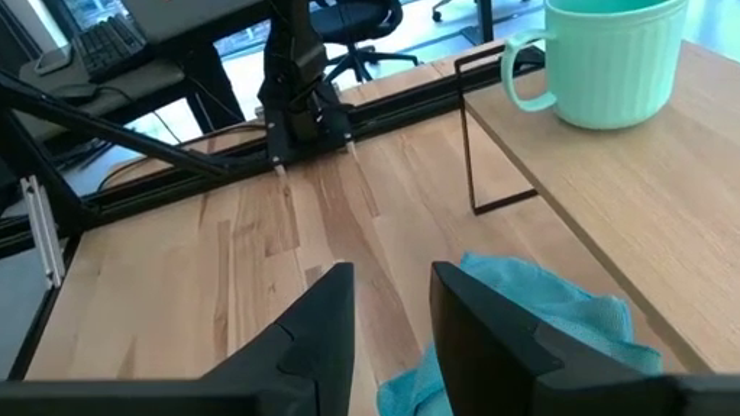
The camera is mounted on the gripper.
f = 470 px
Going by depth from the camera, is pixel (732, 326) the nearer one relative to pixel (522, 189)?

Yep

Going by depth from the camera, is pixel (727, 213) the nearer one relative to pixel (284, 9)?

Yep

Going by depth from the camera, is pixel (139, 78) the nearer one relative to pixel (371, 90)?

Nope

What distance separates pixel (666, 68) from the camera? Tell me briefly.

32.2 centimetres from the camera.

